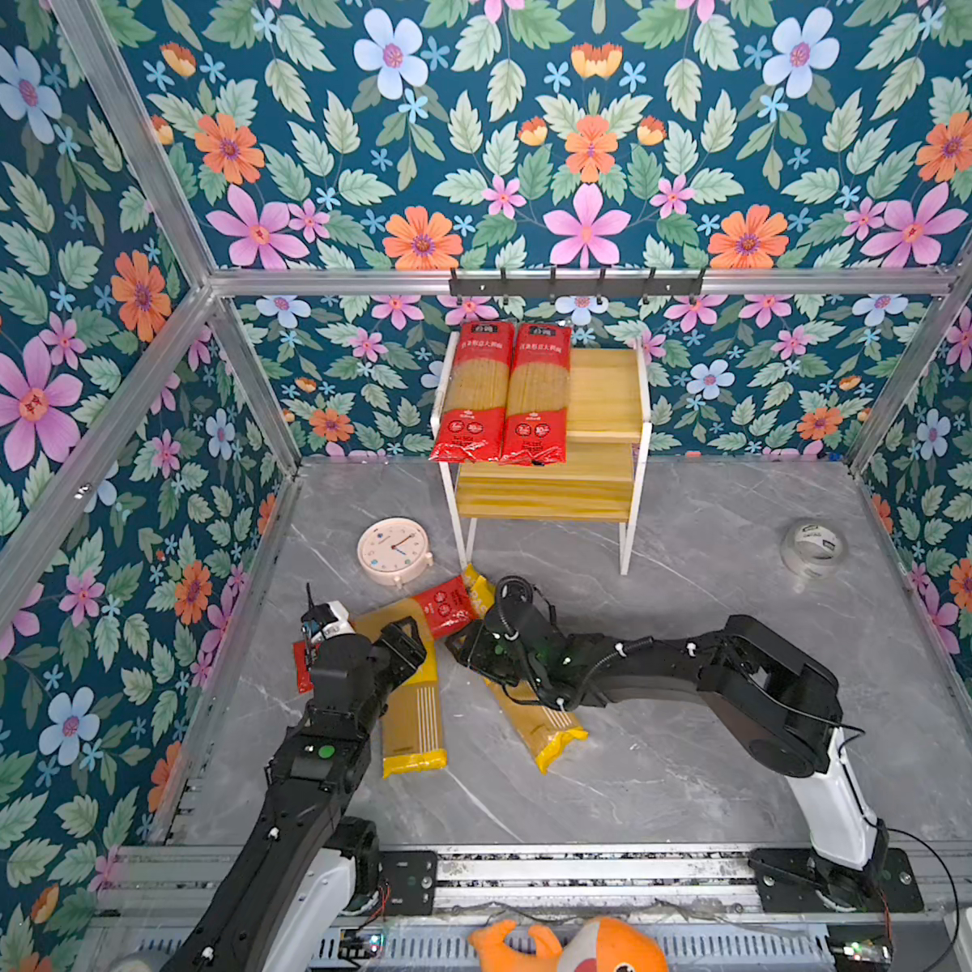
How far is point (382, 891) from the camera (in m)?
0.744
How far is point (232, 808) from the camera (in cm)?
82.9
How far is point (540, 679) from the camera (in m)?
0.729
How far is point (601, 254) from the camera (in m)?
0.934
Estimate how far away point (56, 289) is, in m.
0.691
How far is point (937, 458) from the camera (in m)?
1.031
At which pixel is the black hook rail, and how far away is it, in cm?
(505, 287), 93.7 cm
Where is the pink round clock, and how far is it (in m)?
(395, 551), 1.061 m
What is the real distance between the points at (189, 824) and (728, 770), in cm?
76.0
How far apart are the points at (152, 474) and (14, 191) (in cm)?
36.8
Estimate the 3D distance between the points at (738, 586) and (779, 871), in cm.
44.4
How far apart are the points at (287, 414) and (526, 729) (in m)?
0.784
